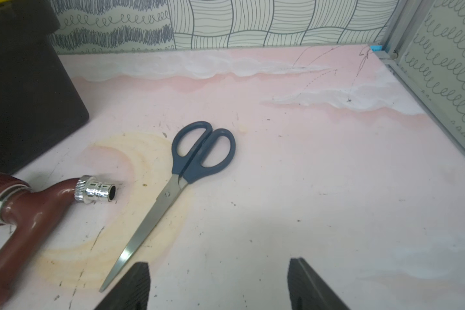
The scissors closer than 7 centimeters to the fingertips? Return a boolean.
False
